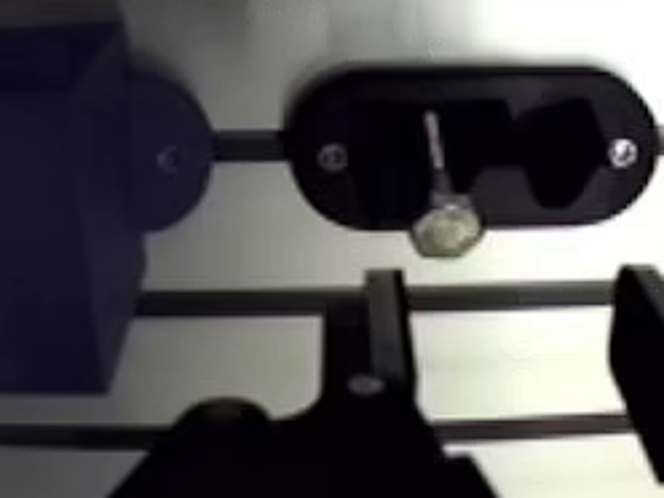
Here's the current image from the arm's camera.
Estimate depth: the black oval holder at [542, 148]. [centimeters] I'd say 25.5 centimeters.
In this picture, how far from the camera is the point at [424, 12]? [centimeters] The point at [424, 12] sits about 27.3 centimeters away.
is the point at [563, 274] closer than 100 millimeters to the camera No.
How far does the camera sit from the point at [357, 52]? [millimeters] Looks like 277 millimeters.
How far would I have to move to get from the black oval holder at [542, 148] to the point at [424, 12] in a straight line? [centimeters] I get 5.1 centimeters.
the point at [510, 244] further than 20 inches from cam No.
